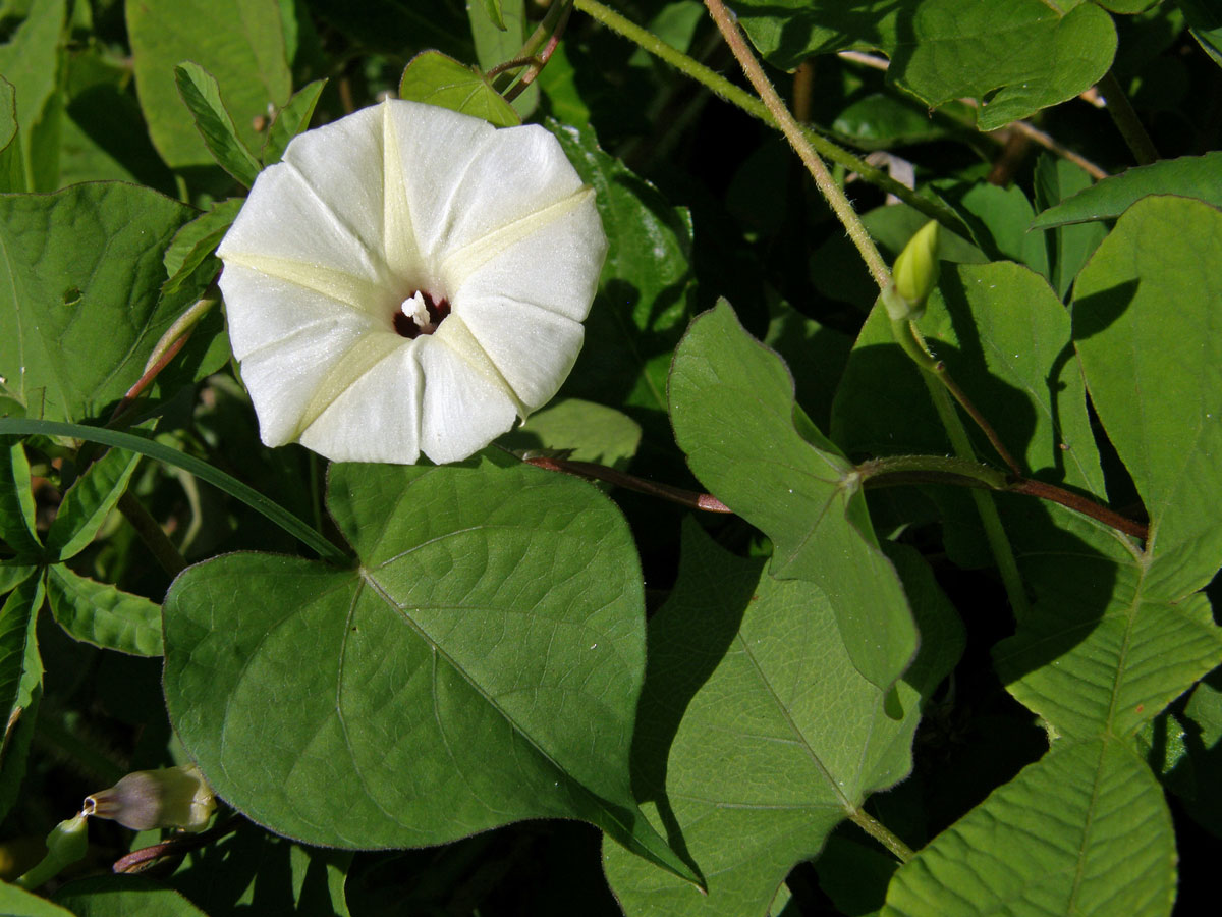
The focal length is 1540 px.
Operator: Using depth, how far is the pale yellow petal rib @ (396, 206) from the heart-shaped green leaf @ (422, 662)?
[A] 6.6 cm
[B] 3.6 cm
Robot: B
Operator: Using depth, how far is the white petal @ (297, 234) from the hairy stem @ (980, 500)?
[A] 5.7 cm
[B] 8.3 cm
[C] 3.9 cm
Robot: A
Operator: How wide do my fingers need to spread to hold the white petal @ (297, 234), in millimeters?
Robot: 12 mm.
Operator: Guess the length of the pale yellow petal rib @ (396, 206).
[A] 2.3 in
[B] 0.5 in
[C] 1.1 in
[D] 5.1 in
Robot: B
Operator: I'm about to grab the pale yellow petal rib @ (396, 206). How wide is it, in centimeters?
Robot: 0.2 cm.
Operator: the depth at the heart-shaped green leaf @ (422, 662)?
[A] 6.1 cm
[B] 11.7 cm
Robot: B
